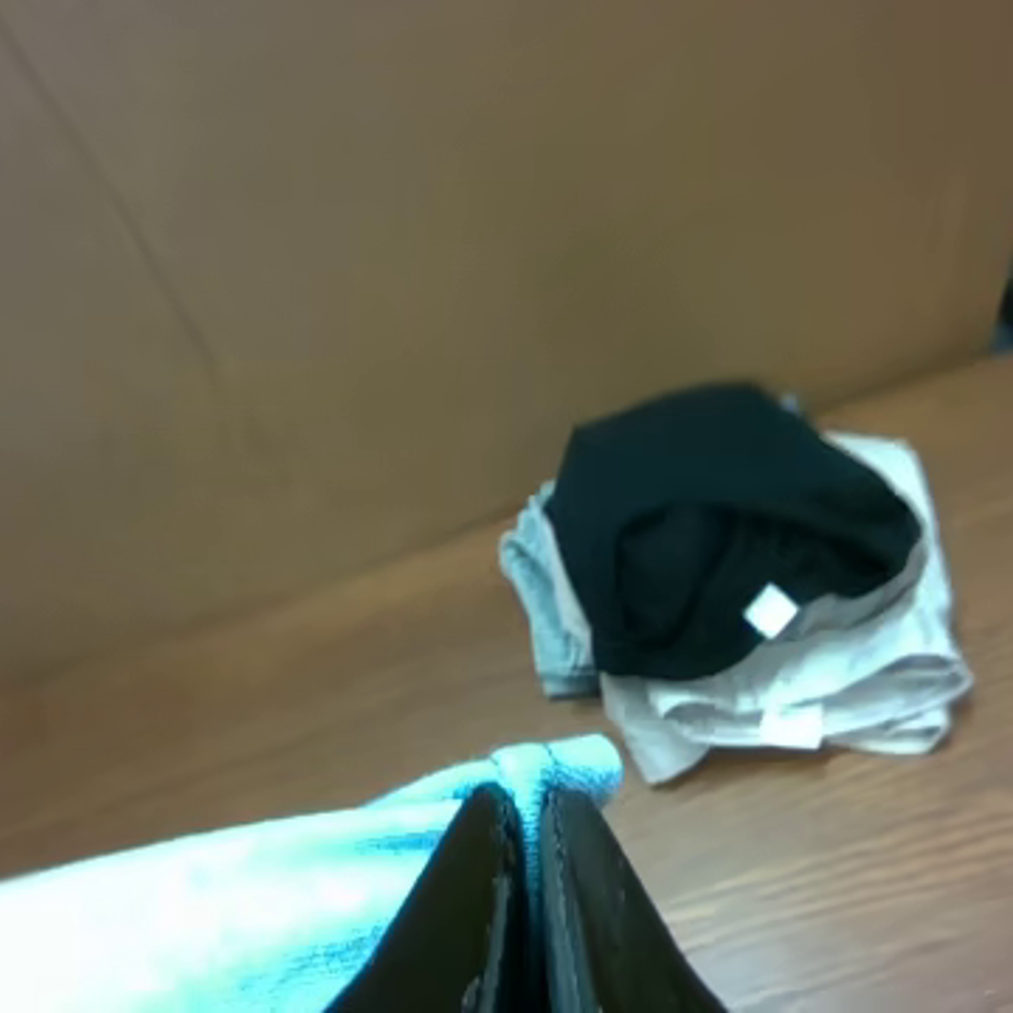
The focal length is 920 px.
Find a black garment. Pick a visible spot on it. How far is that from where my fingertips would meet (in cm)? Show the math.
Where the fingertips would meet: at (524, 837), depth ≈ 9.5 cm
Black garment: at (707, 507), depth ≈ 60.5 cm
Forward = object depth - fingertip depth = 60.5 - 9.5 = 51.0 cm
Right of the fingertips ≈ 12.0 cm
Down from the fingertips ≈ -3.1 cm
Distance = sqrt(forward^2 + right^2 + down^2) = sqrt(51.0^2 + 12.0^2 + (-3.1)^2) = 52.5 cm
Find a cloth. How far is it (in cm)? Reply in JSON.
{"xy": [856, 679], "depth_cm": 59.4}
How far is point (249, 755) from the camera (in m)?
0.747
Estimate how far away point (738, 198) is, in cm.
66.8
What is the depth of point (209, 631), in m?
0.851
